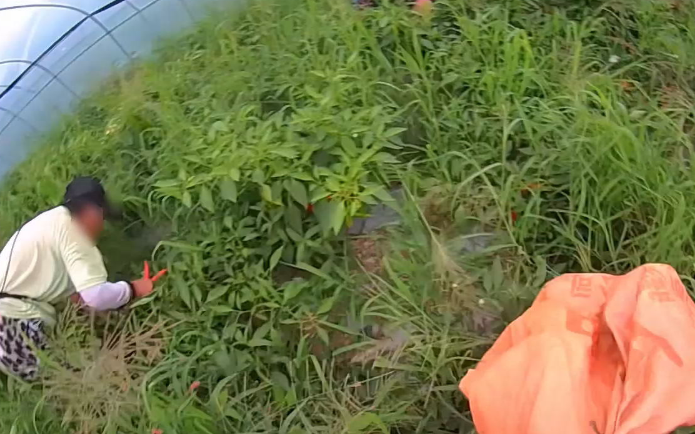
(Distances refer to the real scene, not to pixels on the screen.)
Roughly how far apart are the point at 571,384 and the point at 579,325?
12.9 cm

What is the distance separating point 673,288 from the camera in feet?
1.579

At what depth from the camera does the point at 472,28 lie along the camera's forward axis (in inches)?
55.60

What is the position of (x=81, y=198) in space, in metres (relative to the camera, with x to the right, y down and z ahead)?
(-0.996, -0.085, 1.173)

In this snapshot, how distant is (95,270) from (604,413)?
4.372 feet

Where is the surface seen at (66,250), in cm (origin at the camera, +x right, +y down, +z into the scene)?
(-90.0, 8.5, 97.4)

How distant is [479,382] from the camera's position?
451 mm

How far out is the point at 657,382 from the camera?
0.300 m

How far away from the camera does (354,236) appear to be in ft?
5.218

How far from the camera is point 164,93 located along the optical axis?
1.621m

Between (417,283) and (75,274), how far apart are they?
3.411 ft

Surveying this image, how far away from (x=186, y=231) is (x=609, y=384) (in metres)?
1.442

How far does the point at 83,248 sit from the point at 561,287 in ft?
4.424

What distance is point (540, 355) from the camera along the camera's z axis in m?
0.409

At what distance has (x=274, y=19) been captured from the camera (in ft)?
5.478

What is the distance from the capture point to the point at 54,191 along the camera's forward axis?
5.312 ft

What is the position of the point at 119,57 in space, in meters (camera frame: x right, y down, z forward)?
(-2.230, -1.517, 2.966)
